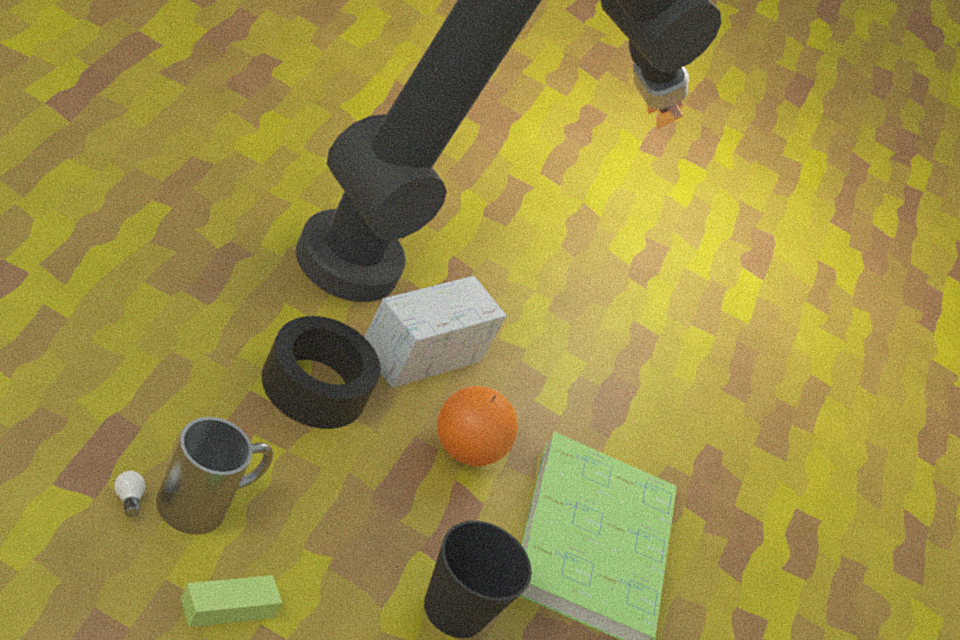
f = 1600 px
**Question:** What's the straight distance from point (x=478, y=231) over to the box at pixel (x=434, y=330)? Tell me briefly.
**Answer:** Straight-line distance, point (x=478, y=231) to the box at pixel (x=434, y=330): 0.31 m.

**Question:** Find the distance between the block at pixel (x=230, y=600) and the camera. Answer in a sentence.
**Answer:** The camera is separated from the block at pixel (x=230, y=600) by 1.42 m.

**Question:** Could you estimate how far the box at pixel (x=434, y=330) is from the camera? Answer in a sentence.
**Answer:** The distance between the lens and the box at pixel (x=434, y=330) is 1.69 m.

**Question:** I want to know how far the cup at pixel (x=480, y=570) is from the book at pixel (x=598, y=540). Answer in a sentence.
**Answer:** A straight line from the cup at pixel (x=480, y=570) to the book at pixel (x=598, y=540) would be 0.16 m long.

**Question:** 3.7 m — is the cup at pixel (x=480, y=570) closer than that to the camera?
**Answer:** Yes.

